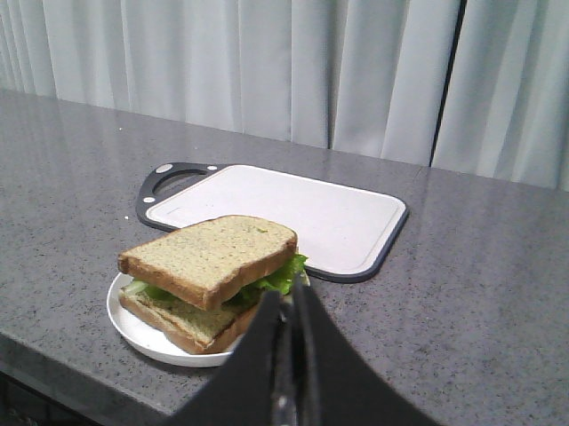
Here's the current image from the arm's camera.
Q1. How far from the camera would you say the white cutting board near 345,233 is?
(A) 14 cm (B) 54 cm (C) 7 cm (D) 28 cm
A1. B

